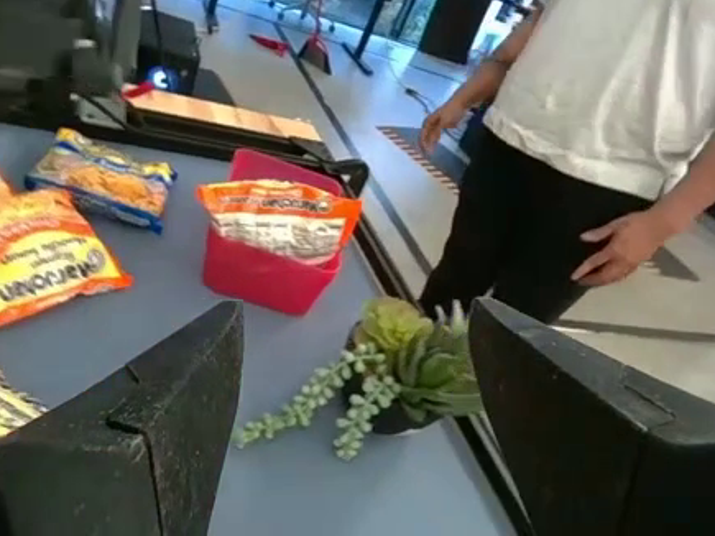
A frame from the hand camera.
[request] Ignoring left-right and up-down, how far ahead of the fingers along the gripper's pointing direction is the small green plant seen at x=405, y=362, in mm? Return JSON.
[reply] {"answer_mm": 241}
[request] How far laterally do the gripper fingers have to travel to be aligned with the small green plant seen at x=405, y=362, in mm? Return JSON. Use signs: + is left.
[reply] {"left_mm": -56}
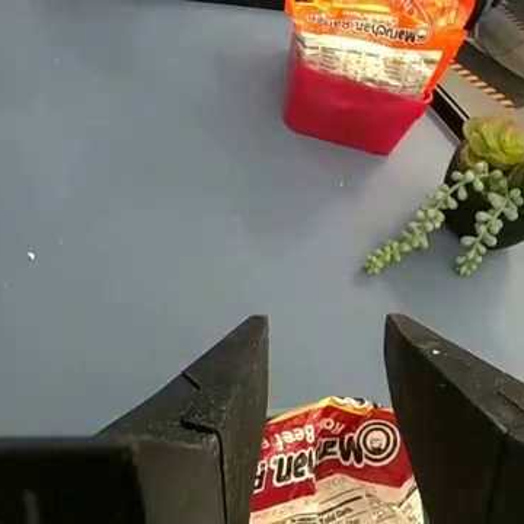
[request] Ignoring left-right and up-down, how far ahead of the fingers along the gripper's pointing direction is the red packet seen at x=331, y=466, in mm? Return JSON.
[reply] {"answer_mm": 32}
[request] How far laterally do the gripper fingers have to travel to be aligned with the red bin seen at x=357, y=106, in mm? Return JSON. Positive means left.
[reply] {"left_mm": -46}
